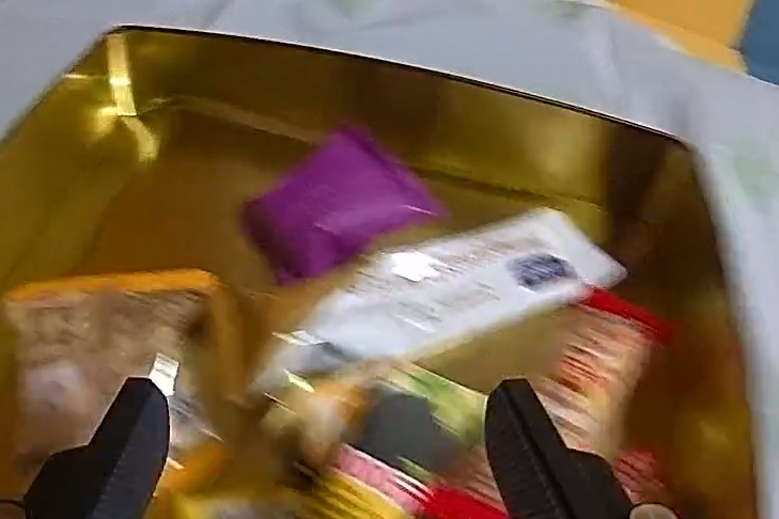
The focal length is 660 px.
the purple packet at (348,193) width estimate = 0.042 meters
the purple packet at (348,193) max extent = 0.063 meters
